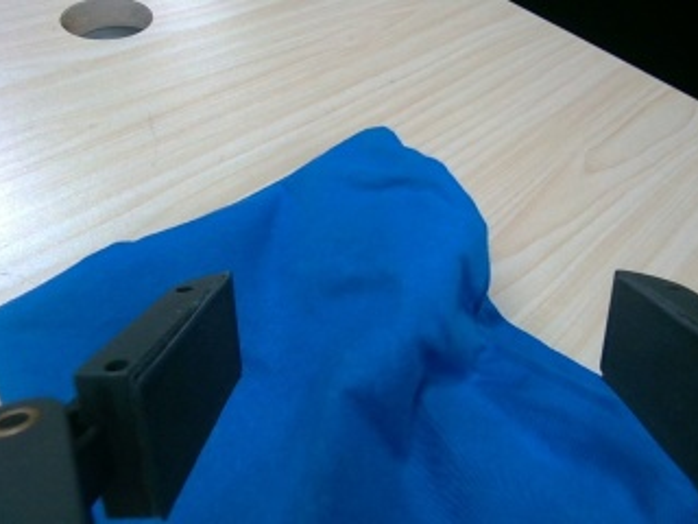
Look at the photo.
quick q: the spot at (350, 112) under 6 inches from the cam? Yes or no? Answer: no
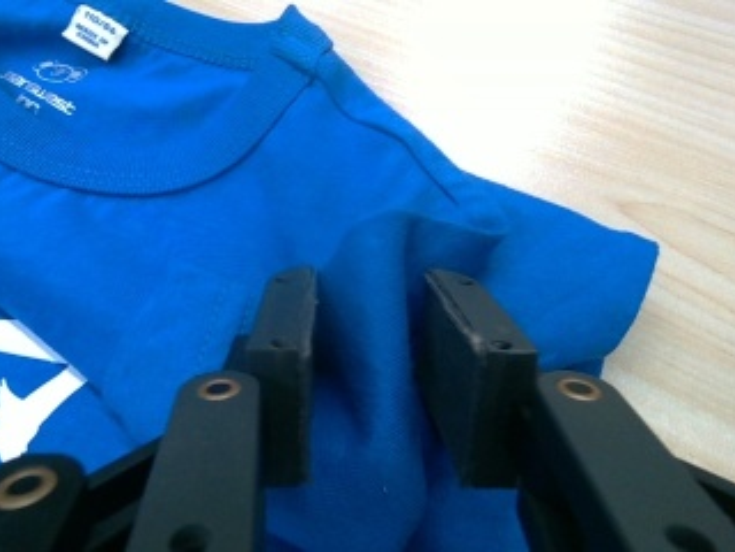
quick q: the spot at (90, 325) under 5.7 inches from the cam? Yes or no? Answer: yes
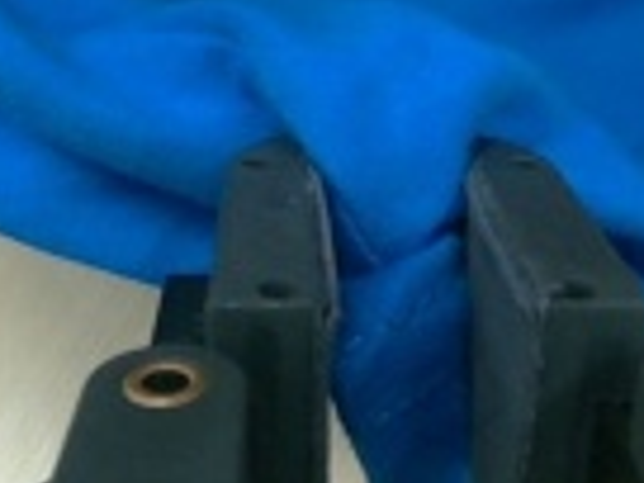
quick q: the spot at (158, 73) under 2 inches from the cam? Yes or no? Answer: no
